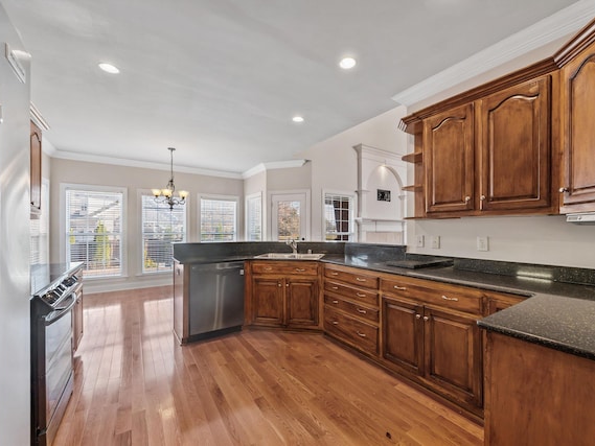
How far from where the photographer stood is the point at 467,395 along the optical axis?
5.84 feet

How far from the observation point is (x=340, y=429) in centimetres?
174

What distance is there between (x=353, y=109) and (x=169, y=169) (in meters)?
4.69

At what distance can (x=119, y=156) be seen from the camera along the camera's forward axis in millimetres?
5666

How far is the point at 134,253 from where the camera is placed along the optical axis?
593cm

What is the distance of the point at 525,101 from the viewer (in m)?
1.81

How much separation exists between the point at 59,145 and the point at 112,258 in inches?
88.2

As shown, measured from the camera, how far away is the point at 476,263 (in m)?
2.29

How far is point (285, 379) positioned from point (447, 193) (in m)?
2.07

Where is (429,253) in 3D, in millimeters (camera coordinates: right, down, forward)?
(1330, 304, 2720)

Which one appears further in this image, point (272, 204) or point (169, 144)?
point (272, 204)

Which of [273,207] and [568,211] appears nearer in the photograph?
[568,211]

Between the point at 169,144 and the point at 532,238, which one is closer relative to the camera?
the point at 532,238

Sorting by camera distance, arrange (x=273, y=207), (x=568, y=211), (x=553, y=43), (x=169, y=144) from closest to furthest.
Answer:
(x=568, y=211), (x=553, y=43), (x=169, y=144), (x=273, y=207)

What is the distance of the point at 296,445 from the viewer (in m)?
1.63

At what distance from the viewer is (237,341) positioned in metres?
3.17

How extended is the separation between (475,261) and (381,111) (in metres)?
2.03

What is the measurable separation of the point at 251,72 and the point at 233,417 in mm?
2778

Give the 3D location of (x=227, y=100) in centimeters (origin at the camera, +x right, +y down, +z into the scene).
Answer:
(-78, -137, 313)

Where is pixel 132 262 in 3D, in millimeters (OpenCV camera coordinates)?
(-3419, 823, 5905)

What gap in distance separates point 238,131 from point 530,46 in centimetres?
336

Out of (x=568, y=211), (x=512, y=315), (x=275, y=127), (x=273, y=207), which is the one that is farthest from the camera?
(x=273, y=207)

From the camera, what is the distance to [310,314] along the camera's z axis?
3284 millimetres
